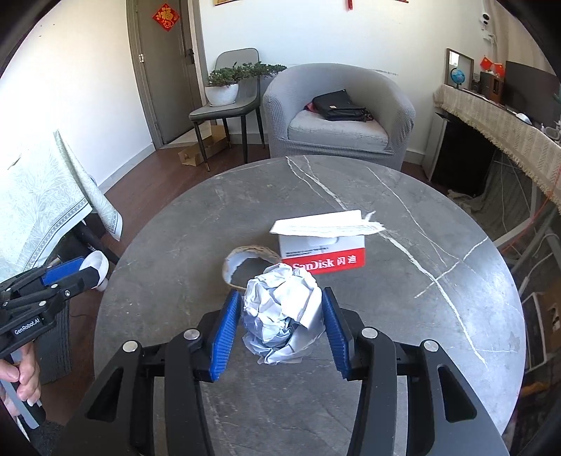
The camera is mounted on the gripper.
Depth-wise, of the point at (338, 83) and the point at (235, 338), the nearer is the point at (235, 338).
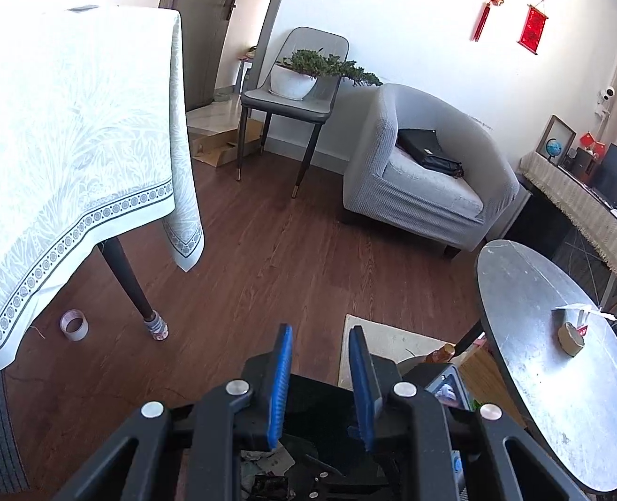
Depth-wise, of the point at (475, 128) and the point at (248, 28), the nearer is the point at (475, 128).
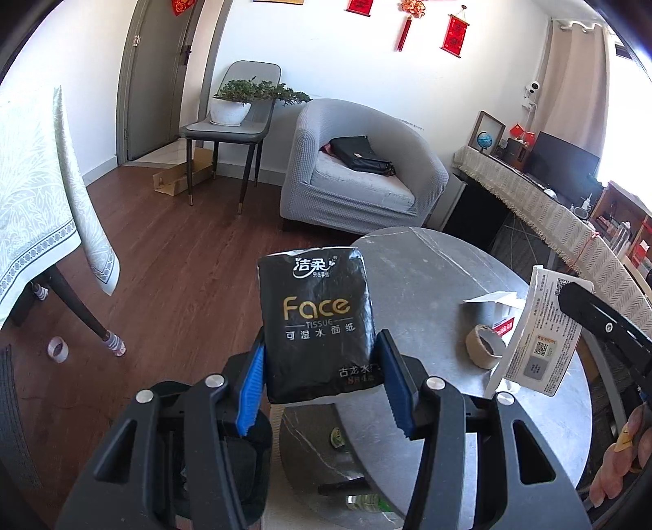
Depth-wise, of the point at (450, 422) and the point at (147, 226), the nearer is the point at (450, 422).
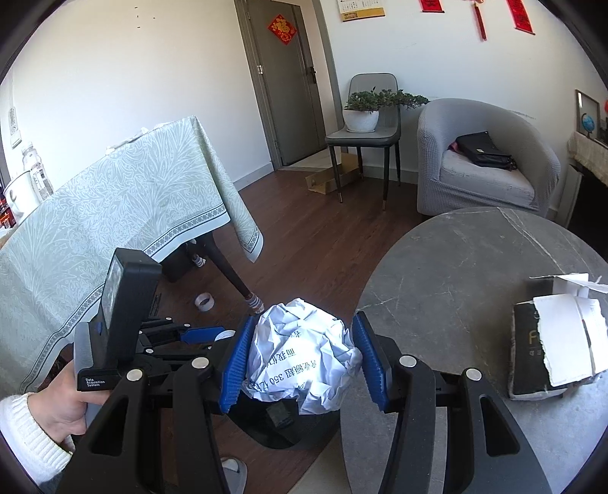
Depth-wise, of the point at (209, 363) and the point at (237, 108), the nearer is the point at (209, 363).
